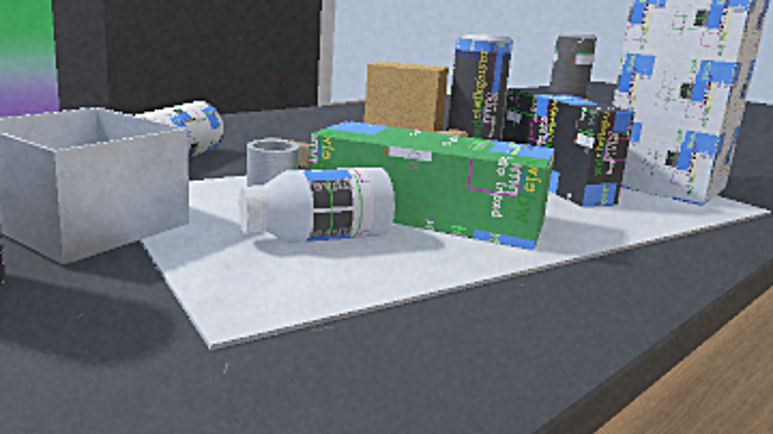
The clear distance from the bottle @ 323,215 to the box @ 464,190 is 0.7cm.
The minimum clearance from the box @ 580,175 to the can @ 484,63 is 0.9cm.
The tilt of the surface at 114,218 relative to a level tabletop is 90°.
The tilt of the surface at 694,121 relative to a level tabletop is 90°.
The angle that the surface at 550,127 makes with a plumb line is 0°.
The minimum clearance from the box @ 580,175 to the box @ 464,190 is 6.3cm.
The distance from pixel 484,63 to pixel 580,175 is 13.5cm.
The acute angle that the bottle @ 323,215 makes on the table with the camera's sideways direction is 24°.
